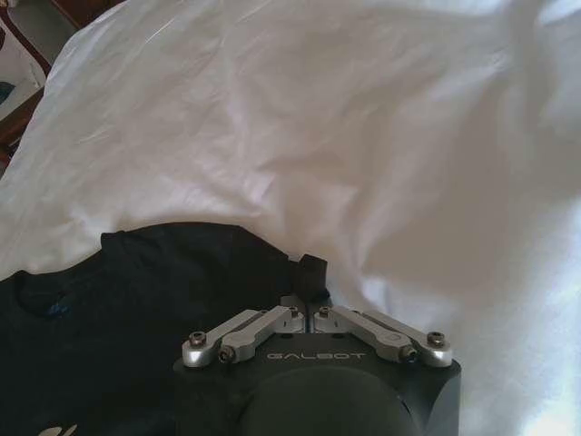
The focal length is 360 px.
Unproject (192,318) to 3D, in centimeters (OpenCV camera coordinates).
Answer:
(-8.2, 8.5, 30.9)

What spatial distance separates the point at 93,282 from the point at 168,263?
11.7 centimetres

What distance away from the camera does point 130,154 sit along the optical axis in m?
0.52

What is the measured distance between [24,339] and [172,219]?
22.4 cm

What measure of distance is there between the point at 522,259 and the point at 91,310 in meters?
0.40

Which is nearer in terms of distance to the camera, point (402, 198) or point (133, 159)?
point (402, 198)

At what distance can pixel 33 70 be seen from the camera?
245.9 cm

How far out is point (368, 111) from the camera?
0.33m

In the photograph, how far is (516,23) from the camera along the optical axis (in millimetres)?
291

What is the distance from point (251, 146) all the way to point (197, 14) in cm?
48.1

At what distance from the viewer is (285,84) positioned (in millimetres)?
409

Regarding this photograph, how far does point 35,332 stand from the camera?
407 millimetres

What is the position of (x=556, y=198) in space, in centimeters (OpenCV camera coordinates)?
(15.2, -1.3, 19.8)

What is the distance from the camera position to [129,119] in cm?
59.3

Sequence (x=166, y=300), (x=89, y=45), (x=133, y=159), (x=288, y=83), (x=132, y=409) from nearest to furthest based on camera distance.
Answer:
(x=132, y=409), (x=166, y=300), (x=288, y=83), (x=133, y=159), (x=89, y=45)

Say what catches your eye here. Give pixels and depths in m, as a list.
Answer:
- shirt (137,309): 0.351 m

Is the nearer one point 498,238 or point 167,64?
point 498,238

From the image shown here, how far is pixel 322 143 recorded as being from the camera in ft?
1.10
